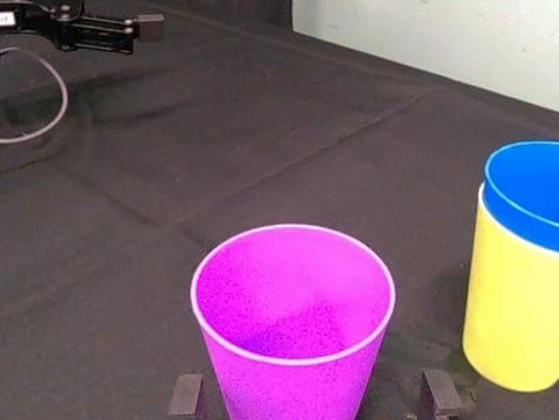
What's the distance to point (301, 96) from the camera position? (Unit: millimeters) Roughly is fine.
498
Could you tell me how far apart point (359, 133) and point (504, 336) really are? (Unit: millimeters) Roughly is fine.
252
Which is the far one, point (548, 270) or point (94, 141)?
point (94, 141)
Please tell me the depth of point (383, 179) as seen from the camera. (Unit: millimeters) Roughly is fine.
378
